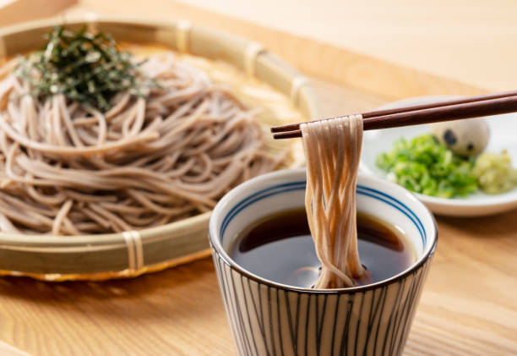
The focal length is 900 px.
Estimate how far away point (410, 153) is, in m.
0.482
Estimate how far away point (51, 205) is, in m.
0.470
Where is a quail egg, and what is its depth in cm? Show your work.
Position in the image: (463, 135)
Endpoints: (432, 130), (487, 139)
Size in pixels = √((487 − 432)² + (139 − 130)²) = 56 px
True size ≈ 3.0 cm
Distance = focal length × true size / size in pixels = 900 × 3.0 / 56 = 48.2 cm
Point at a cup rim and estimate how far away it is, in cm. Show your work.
Position in the image: (312, 290)
Endpoints: (209, 231), (435, 249)
Size in pixels = √((435 − 209)² + (249 − 231)²) = 227 px
True size ≈ 7.6 cm
Distance = focal length × true size / size in pixels = 900 × 7.6 / 227 = 30.1 cm
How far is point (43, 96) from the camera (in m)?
0.515
